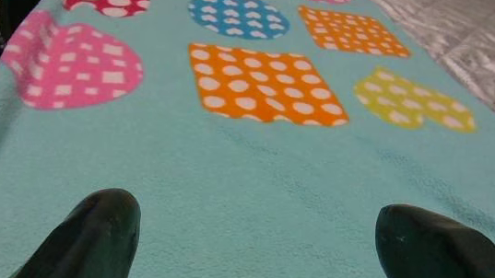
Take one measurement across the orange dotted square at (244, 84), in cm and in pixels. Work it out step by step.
True span: about 13.7 cm
Opposite edges: (195, 79), (335, 94)
Span in the image = sqrt((335 - 195)^2 + (94 - 79)^2) = 141 px
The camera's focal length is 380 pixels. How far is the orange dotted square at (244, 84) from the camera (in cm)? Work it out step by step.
Depth = focal length * true span / span in the image = 380 * 13.7 / 141 = 36.9 cm
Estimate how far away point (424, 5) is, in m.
0.69
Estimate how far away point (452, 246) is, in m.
0.07
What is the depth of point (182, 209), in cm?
22.9
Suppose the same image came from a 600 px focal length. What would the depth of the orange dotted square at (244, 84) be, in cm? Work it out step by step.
Depth = focal length * true span / span in the image = 600 * 13.7 / 141 = 58.3 cm
